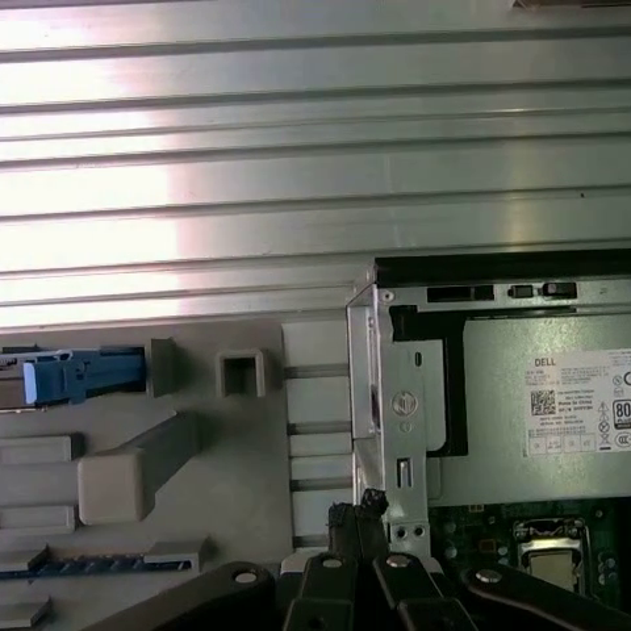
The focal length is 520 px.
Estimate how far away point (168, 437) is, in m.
0.294
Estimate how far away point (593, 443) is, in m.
0.214
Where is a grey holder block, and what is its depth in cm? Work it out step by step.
Pixel: (120, 480)
Edge pixels: (125, 443), (153, 504)
Apparent size = sqrt((153 - 125)**2 + (504 - 443)**2) = 67 px
True size ~ 3.0 cm
Distance = focal length * true size / apparent size = 520 * 3.0 / 67 = 23.3 cm
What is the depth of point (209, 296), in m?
0.370
